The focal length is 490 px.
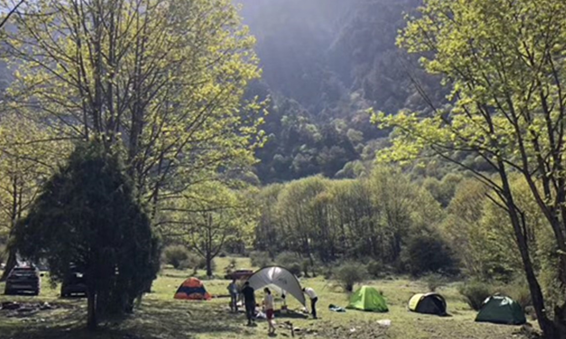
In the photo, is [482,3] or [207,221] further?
[207,221]

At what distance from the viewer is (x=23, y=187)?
30.1m

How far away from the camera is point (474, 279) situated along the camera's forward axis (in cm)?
3369

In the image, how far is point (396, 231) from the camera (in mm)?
64435

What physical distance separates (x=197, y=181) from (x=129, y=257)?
8991 millimetres

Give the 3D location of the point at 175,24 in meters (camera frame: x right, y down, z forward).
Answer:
(-4.42, -5.98, 20.12)

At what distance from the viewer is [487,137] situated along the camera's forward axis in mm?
13639

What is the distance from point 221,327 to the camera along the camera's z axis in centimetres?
1678

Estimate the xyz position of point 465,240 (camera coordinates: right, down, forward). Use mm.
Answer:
(16511, 6464, 44724)

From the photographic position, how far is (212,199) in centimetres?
2169

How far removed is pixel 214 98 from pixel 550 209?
13.6m

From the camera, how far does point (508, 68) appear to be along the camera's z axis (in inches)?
496

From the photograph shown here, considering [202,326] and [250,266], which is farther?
[250,266]

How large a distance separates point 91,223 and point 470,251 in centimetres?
3623

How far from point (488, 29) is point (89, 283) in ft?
39.4

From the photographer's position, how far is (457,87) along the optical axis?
45.8 ft

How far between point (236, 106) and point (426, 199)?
48947 mm

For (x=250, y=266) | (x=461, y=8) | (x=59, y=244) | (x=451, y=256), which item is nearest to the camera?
(x=59, y=244)

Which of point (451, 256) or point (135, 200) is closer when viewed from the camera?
point (135, 200)

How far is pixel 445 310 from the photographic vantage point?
2547cm

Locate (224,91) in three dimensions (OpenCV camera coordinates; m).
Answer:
(-2.53, -3.40, 21.26)

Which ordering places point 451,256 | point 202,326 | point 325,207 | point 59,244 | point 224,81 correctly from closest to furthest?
1. point 59,244
2. point 202,326
3. point 224,81
4. point 451,256
5. point 325,207

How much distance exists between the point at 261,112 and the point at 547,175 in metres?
13.4
